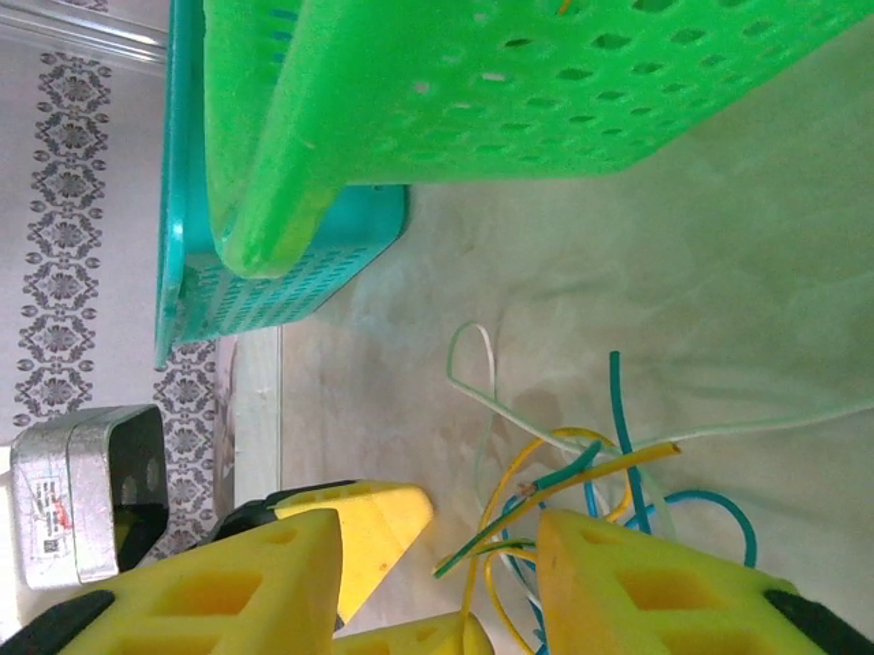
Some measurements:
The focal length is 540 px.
How far is the green basket at (499,108) from the end of the gripper fingers? No need to be exact.
Answer:
Around 3 inches, I'd say.
In the direction the gripper is pointing, how far off is the teal basket at (205,303)? No need to be exact.
Answer:
7 inches.
How far is the teal basket at (205,303) displaced sideways from the gripper fingers? No need to be exact.
Answer:
4 inches left.
